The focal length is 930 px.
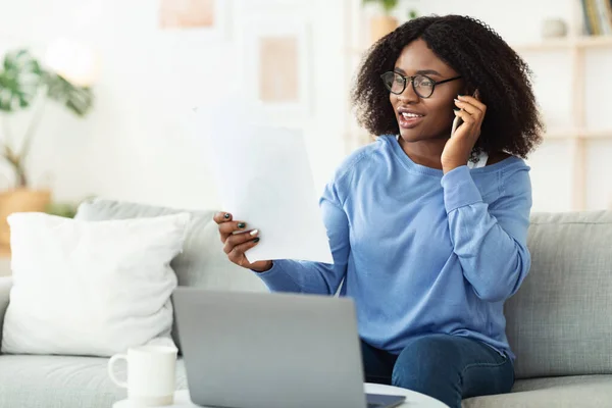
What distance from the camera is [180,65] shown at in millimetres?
4922

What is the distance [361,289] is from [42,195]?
10.5ft

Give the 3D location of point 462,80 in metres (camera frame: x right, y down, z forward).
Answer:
(0.33, -0.26, 1.95)

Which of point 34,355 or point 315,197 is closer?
point 315,197

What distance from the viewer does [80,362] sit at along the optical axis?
7.35 ft

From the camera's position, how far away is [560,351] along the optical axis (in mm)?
2061

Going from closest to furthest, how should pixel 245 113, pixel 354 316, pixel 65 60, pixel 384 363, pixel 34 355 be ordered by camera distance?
pixel 354 316
pixel 245 113
pixel 384 363
pixel 34 355
pixel 65 60

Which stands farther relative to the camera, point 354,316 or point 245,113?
point 245,113

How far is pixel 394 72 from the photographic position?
6.48 ft

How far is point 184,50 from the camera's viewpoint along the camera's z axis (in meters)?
4.91

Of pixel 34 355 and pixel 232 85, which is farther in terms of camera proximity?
pixel 232 85

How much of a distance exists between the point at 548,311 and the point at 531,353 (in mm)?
100

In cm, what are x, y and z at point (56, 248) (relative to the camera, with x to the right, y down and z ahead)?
(-63, 11, 236)

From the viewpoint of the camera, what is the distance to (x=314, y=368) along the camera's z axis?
4.20 feet

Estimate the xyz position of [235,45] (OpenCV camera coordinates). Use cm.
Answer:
(-37, -83, 485)

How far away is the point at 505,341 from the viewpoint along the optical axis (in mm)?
1935

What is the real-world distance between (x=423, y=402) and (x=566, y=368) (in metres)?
0.76

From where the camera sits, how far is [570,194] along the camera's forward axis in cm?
436

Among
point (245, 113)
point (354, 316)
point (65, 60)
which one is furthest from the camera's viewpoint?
point (65, 60)

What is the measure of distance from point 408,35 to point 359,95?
0.22 meters

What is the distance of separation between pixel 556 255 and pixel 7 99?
3400 mm

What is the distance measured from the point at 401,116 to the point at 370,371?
531 mm

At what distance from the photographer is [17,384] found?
212 centimetres
